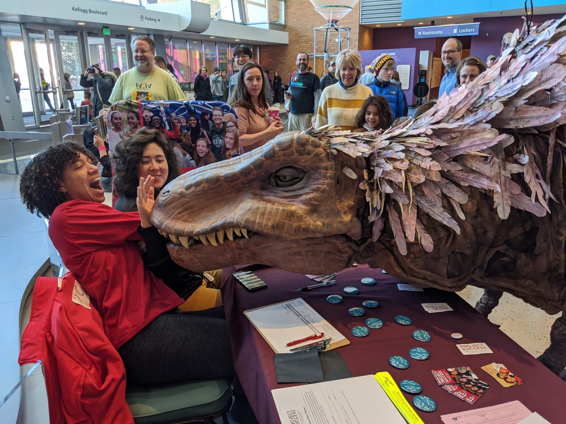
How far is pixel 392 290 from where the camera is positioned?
1.84 m

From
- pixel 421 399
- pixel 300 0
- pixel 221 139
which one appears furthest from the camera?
pixel 300 0

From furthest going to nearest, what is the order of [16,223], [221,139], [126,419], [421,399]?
[16,223] → [221,139] → [126,419] → [421,399]

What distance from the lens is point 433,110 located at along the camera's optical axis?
5.37 feet

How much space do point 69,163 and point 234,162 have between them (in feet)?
2.78

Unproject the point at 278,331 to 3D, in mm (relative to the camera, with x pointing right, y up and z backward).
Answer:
(-19, -451, -1519)

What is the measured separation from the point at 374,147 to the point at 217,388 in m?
1.13

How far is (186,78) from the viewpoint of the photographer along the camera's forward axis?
1631 cm

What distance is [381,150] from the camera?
4.87 feet

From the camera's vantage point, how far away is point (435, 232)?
1449 millimetres

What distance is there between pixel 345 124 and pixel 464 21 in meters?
11.7

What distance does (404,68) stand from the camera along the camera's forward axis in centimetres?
862

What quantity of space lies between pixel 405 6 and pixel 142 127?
1270 cm

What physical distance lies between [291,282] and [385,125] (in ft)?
6.62

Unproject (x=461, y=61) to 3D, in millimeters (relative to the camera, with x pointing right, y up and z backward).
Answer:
(1804, 1527, -4086)

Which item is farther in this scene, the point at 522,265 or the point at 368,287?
the point at 368,287

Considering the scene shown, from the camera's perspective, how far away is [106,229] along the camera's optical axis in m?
1.70

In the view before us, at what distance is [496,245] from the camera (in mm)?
1483

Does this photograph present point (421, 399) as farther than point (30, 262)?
No

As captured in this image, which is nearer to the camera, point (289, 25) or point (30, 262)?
point (30, 262)

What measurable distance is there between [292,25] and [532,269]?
19.9 meters

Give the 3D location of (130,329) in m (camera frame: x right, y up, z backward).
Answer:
(-0.61, -0.47, -1.63)

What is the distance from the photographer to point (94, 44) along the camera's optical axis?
453 inches
